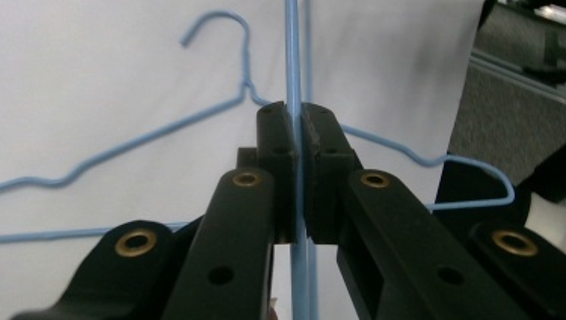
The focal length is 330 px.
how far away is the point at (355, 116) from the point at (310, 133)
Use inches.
7.4 inches
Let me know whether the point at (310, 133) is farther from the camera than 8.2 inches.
no
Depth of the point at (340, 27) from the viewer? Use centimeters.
31.7 centimeters
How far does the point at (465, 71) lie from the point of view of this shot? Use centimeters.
31.1 centimeters
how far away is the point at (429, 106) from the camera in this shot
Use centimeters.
29.1 centimeters
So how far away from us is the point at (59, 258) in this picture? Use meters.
0.204 meters
